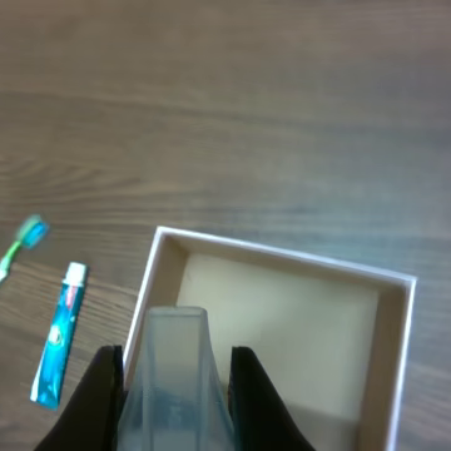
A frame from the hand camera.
Prompt: Suppose two grippers wait at opposite side edges of the image. Which one, left or right, has the longer reach to the toothpaste tube?
Response: right

Prompt: Which side of the gripper, from the camera's view, would a correct description put the toothpaste tube on, left or right?
Response: left

Prompt: Suppose a sheet of paper hides the photo's left half. Would most of the box @ 310,307 be hidden?
Response: no

